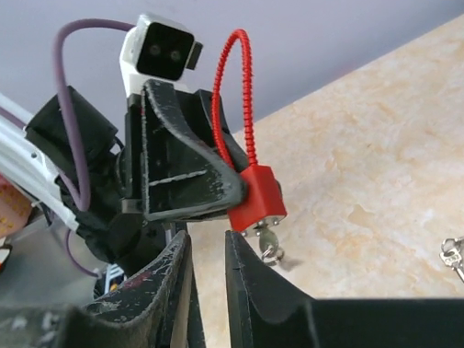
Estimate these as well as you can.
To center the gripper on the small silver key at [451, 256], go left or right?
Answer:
right
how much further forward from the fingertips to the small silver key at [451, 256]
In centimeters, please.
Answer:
10.8
